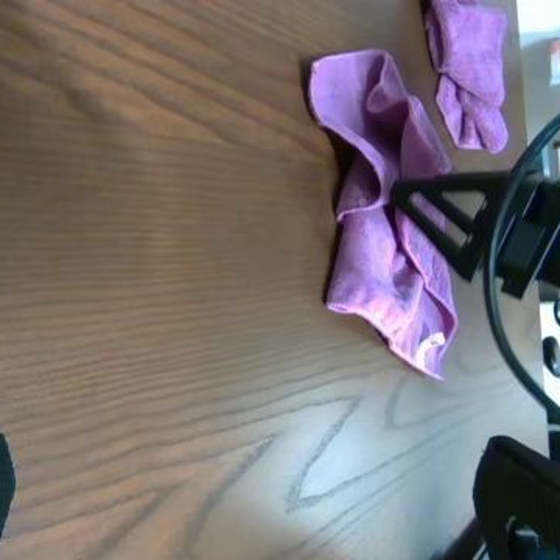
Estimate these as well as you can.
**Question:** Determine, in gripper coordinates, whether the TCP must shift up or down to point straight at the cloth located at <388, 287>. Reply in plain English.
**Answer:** In the gripper's frame, the vertical direction toward the cloth located at <388, 287> is down.

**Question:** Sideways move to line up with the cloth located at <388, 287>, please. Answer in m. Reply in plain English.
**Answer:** Roughly 0.115 meters to the right for the cloth located at <388, 287>.

